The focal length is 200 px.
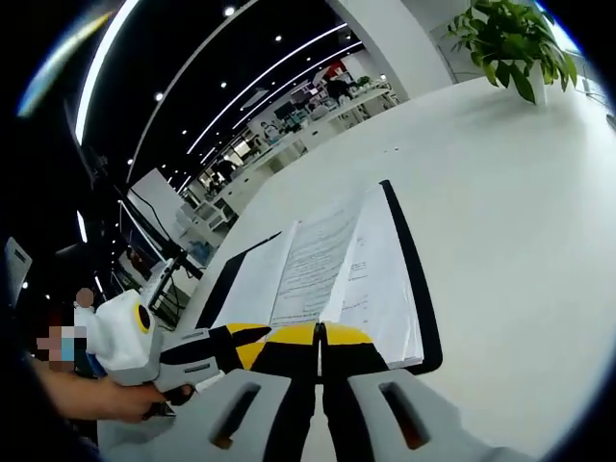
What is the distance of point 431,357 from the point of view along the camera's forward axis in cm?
12.2

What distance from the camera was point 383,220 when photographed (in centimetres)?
27.1

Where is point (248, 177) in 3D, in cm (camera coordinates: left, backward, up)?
(93.6, -263.1, 79.9)

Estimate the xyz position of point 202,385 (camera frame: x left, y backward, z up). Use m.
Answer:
(0.096, -0.115, -0.127)

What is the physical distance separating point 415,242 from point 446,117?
45.1 centimetres

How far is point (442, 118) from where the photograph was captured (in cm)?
41.6

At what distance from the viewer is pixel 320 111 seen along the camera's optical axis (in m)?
3.62

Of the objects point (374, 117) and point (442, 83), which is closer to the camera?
point (374, 117)

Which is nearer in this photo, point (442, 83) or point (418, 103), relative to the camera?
point (418, 103)

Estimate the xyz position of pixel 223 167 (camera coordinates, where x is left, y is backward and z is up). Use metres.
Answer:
(2.241, -4.371, 1.629)

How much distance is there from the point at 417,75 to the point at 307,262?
2.79 metres

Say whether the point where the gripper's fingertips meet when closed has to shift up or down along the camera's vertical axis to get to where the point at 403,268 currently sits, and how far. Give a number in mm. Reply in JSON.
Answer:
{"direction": "up", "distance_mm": 28}

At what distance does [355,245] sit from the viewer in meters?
0.26

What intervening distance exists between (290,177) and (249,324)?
2.383ft

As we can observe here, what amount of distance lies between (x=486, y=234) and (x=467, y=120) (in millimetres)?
377

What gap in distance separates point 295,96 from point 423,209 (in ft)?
17.40

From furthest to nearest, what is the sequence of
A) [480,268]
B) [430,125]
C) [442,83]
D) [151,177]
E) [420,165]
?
[151,177], [442,83], [430,125], [420,165], [480,268]

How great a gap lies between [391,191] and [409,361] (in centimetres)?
26.7

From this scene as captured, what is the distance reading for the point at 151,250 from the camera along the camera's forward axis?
464 mm

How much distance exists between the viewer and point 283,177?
3.071ft

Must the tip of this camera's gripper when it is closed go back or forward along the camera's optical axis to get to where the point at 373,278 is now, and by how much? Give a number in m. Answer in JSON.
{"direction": "forward", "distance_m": 0.081}

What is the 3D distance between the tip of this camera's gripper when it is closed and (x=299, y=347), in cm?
5.0

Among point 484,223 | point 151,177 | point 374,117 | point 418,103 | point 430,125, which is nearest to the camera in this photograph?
point 484,223

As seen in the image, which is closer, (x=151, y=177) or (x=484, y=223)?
(x=484, y=223)

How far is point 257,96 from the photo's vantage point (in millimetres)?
5127

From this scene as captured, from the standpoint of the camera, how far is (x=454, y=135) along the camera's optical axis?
1.064 feet

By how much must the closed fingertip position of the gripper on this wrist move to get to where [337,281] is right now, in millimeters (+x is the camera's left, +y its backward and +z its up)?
(-21, -112, 6)
